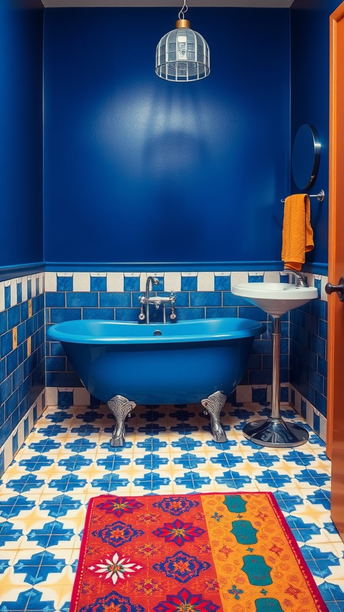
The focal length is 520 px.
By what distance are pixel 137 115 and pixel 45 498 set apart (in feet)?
8.71

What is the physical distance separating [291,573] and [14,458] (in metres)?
1.69

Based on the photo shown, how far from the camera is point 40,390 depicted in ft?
12.1

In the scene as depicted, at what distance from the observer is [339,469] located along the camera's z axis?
209 cm

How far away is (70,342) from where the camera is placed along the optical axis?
303 centimetres

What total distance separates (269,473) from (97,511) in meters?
0.94

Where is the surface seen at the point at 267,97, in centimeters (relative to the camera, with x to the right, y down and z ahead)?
(70, -152, 380)

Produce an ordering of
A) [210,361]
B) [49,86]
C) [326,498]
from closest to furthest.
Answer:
[326,498]
[210,361]
[49,86]

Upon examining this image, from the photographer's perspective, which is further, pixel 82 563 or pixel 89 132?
pixel 89 132

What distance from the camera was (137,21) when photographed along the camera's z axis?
3.72 metres

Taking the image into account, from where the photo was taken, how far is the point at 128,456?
296 centimetres

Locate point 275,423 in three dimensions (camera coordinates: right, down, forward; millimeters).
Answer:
(647, 733, 3246)

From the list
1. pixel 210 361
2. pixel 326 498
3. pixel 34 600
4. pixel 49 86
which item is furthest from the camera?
pixel 49 86

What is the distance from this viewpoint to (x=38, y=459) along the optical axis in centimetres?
290

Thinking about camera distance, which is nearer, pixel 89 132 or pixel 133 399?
pixel 133 399

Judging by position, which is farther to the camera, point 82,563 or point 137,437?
point 137,437

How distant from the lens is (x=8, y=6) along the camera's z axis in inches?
113

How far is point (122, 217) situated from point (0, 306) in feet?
4.54

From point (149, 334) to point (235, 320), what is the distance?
0.61 meters

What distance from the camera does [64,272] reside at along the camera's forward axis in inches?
150

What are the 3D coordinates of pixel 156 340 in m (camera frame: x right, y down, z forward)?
(-0.09, 0.20, 3.01)

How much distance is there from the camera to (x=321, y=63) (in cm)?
313

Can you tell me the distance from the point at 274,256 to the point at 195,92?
132 cm
